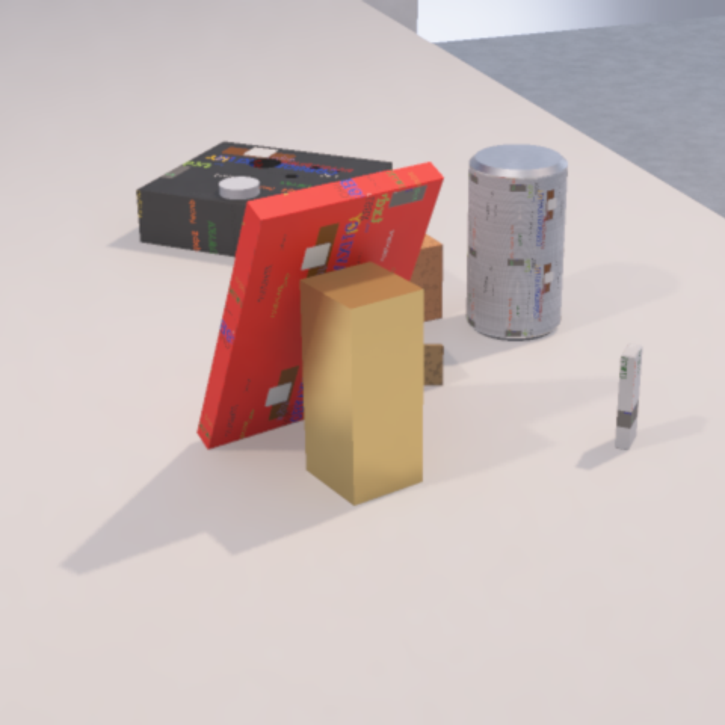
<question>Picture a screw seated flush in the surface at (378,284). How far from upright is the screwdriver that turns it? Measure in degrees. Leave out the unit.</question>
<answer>0</answer>
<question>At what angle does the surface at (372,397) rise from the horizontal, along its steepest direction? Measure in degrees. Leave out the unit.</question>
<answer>90</answer>
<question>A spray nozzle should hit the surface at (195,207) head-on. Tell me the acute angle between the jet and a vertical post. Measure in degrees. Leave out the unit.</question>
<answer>90</answer>
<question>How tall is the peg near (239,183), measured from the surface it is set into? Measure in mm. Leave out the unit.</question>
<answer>8</answer>
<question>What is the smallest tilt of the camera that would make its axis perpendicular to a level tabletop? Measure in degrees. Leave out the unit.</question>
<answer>65</answer>
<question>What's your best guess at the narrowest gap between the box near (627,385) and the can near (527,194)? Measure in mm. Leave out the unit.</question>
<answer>142</answer>
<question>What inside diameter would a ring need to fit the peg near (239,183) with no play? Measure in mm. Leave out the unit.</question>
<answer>31</answer>
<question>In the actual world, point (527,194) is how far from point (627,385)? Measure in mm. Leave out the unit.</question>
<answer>173</answer>
